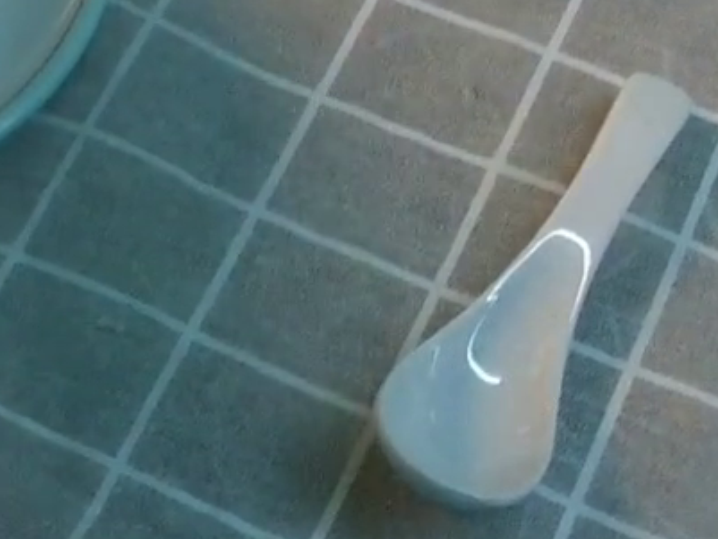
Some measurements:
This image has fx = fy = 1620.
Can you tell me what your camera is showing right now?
A glossy white spoon lies on a grey surface with a grid of pale lines, and the curved edge of a bluish dish shows in the top left corner.

Estimate depth: the point at (401, 310). No need to be exact. Spell it out.
Sixteen inches

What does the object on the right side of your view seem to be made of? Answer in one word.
Ceramic

What's the depth to the spoon at (504, 362)? No need to be exact. Spell it out.
Fifteen inches

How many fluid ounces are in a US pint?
There are 16 US fluid ounces in a US pint.

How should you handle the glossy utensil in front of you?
Grip it gently but securely by the handle, since it is smooth and could chip or break if dropped.

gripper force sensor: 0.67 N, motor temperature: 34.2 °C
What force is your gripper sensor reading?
The gripper force sensor is reading 0.67 N.

